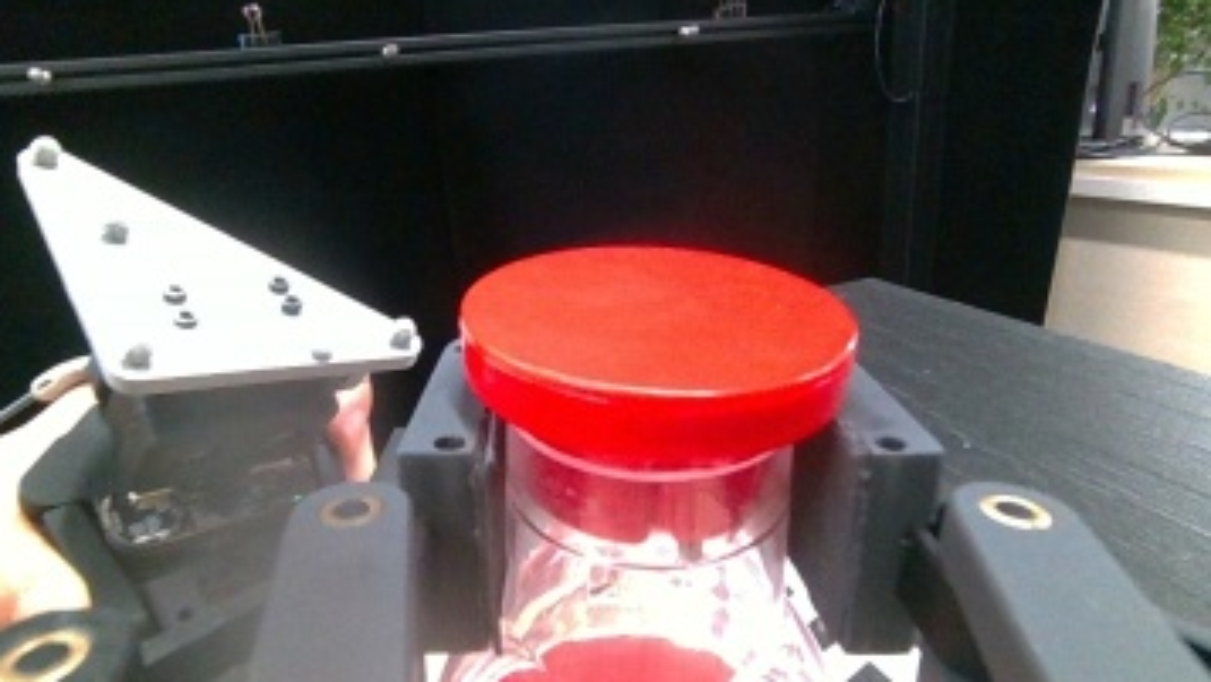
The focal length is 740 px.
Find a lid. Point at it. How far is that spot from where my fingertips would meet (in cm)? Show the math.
Where the fingertips would meet: pixel (630, 385), depth ≈ 11.2 cm
Lid: pixel (659, 354), depth ≈ 7.1 cm
Forward = object depth − fingertip depth = 7.1 − 11.2 = -4.1 cm
Right of the fingertips ≈ 0.0 cm
Down from the fingertips ≈ -0.5 cm
Total distance = √(forward² + right² + down²) = √((-4.1)² + 0.0² + (-0.5)²) = 4.1 cm
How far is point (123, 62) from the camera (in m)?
0.973
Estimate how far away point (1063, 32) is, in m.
1.335
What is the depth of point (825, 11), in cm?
143.7
